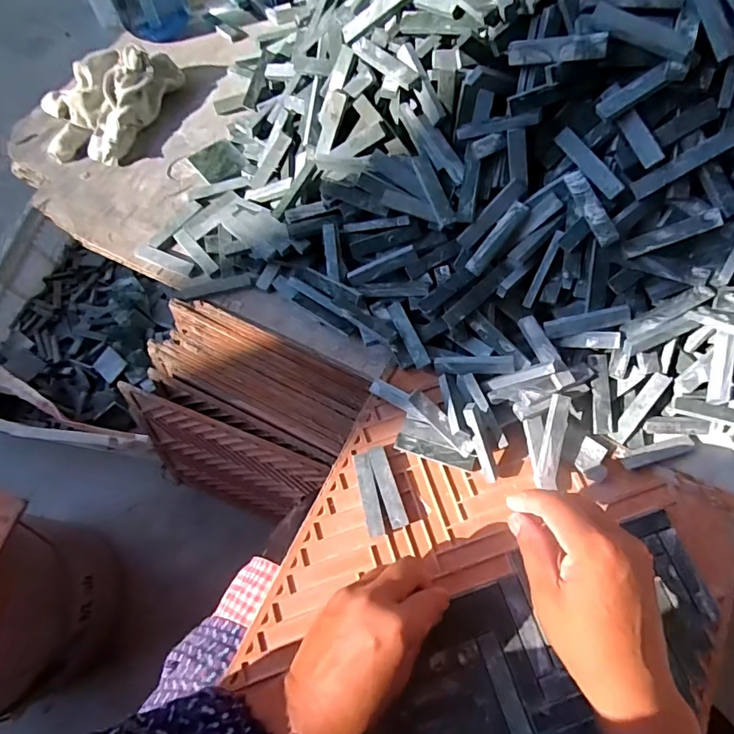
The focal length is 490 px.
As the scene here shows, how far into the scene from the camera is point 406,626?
11.27 inches

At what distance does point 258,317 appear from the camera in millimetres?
439

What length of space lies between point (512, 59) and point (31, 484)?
839mm

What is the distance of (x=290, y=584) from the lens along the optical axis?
361 millimetres

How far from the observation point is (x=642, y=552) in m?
0.262

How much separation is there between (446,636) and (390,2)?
1.505 feet

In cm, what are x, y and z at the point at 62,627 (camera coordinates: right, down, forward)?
(-37.1, 31.8, 60.0)

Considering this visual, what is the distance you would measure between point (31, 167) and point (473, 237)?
0.433 metres

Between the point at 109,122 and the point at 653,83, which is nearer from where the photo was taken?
the point at 653,83

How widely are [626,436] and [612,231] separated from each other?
0.515 ft

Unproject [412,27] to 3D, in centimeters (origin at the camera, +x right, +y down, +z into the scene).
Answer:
(3.4, -25.3, 36.4)

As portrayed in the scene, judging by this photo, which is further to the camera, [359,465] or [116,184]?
[116,184]

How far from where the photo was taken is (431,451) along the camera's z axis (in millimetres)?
383

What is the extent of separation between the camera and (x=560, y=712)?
1.033ft

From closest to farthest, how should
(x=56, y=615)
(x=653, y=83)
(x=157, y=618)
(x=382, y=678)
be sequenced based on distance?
(x=382, y=678) → (x=653, y=83) → (x=56, y=615) → (x=157, y=618)

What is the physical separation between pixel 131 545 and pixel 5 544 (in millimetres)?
369

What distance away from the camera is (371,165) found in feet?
1.303

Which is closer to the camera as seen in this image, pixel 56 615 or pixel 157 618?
pixel 56 615

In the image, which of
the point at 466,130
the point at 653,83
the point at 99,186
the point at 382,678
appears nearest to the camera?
the point at 382,678

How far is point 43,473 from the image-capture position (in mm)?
754

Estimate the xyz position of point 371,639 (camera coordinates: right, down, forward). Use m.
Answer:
(0.003, 0.157, 0.282)

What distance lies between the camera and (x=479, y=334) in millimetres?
393

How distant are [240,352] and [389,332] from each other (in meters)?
0.272
